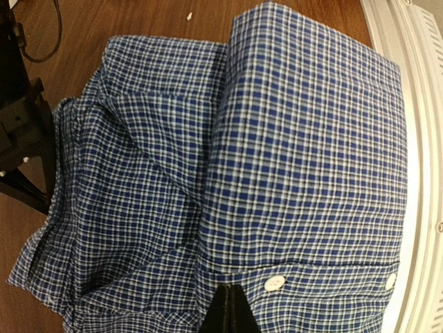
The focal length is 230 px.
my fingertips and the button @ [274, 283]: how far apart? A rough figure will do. It measures 0.04 m.
